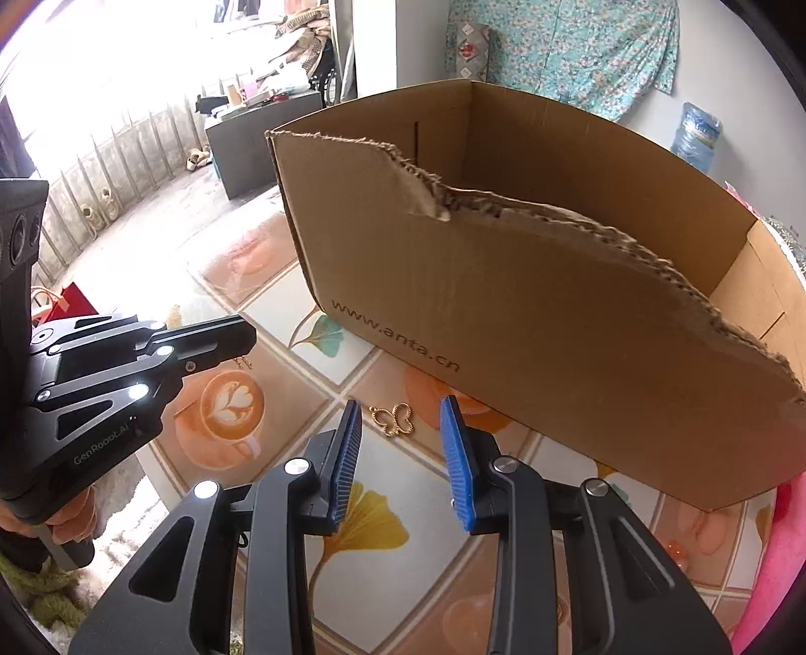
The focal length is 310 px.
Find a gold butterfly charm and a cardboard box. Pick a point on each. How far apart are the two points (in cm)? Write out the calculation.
Gold butterfly charm: at (393, 428), depth: about 15.0 cm
Cardboard box: at (426, 242), depth: about 9.7 cm
Difference across the image: about 7.8 cm
Depth difference = 15.0 - 9.7 = 5.3 cm
Straight-line distance = sqrt(difference across the image^2 + depth difference^2) = sqrt(7.8^2 + 5.3^2) = 9.4 cm
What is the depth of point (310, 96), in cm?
106.2
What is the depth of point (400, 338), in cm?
15.0
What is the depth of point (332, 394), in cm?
16.1
